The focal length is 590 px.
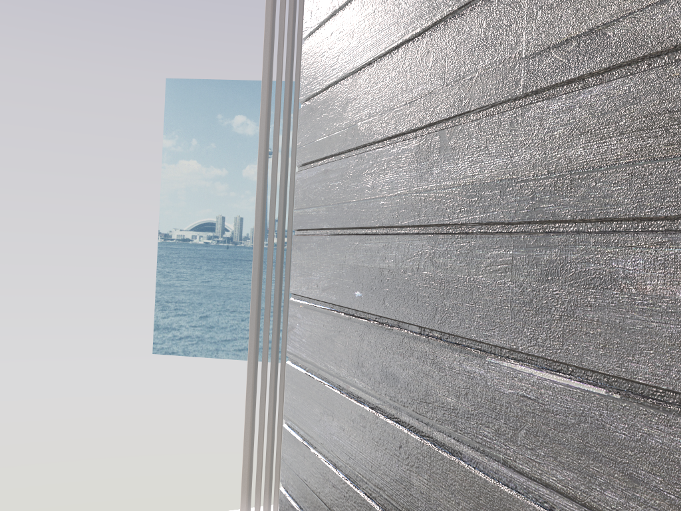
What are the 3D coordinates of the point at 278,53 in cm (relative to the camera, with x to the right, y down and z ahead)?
(-17, -56, 163)

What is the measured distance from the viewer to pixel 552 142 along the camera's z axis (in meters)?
0.54

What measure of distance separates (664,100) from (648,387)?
22 cm

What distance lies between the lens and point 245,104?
30957mm

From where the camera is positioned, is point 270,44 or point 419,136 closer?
point 419,136

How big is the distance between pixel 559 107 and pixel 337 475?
2.15 feet

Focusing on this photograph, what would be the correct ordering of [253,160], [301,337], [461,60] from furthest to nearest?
1. [253,160]
2. [301,337]
3. [461,60]

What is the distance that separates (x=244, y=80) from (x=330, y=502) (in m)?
31.9

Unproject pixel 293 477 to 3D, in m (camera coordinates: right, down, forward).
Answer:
(-0.09, 0.42, 1.11)

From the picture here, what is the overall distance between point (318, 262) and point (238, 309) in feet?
100

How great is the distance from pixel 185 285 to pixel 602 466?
31992mm

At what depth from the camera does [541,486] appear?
54cm

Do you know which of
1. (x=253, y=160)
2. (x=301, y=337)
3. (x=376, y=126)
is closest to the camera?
(x=376, y=126)

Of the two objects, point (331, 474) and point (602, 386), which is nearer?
point (602, 386)

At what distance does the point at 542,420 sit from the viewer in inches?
21.2

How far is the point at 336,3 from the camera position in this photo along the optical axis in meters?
1.02

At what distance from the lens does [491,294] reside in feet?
2.01

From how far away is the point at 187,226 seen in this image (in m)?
31.3

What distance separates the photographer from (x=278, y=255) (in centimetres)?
164

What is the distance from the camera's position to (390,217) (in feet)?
2.68

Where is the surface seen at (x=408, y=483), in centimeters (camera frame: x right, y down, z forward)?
(9, 29, 74)

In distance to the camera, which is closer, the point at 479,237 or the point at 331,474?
the point at 479,237

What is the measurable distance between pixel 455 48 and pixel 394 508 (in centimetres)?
58
